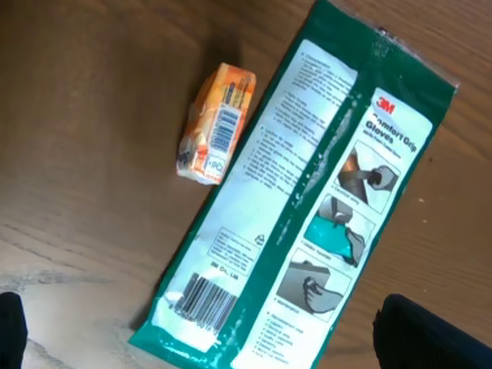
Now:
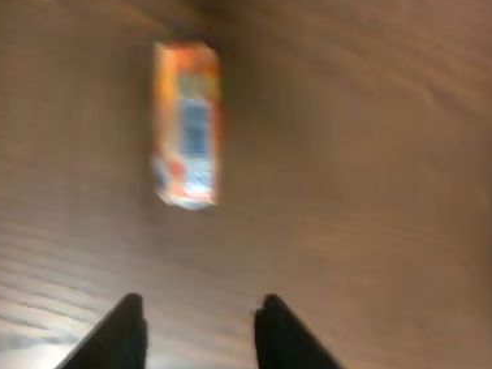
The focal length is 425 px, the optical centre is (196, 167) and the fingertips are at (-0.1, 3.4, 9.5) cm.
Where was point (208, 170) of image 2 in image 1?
[223, 159]
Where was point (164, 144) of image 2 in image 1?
[199, 131]
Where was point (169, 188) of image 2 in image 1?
[193, 164]
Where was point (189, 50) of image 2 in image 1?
[238, 70]
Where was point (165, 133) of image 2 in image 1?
[203, 124]
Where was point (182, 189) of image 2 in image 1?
[201, 167]
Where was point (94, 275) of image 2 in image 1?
[122, 232]
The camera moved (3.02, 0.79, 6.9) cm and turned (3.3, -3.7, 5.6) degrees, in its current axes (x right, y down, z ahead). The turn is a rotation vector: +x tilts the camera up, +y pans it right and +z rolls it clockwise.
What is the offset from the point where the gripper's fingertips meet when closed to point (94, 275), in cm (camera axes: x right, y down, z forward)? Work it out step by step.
Match in image 1: (122, 232)
Lens distortion: small
Corrected for the turn = (122, 232) rotated by (-3.3, 3.7, -5.6) degrees = (157, 262)
Disparity in x = 157 - 94 = 63 px
Pixels from centre = 157 - 196 = -39 px
Depth = (focal length · move right - pixels from centre · move ahead) / disparity = (425 · 3.02 - (-39) · 6.9) / 63 = (1283.5 - (-269.1)) / 63 = 1552.6 / 63 = 24.6 cm
Right of the camera = (x - centre x) · depth / focal length = (94 - 196) · 24.6 / 425 = -5.9 cm
Down from the camera = (y - centre y) · depth / focal length = (275 - 167) · 24.6 / 425 = 6.3 cm
From the fingertips = (right, down, depth) - fingertips = (-5.9, 6.3, 24.6) - (-0.1, 3.4, 9.5) = (-5.8, 2.9, 15.1) cm
Between the fingers? no
